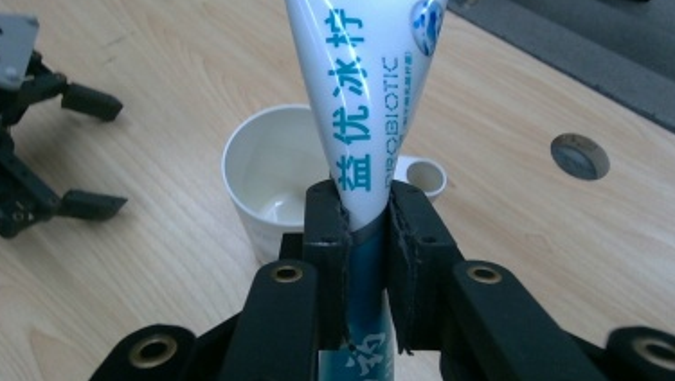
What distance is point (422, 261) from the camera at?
Approximately 2.9 in
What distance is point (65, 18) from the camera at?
Approximately 15.3 in
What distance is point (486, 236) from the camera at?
Approximately 11.7 in
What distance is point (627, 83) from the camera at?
Approximately 48.6 in
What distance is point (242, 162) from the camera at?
Approximately 9.0 in
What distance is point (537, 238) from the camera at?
Approximately 11.8 in
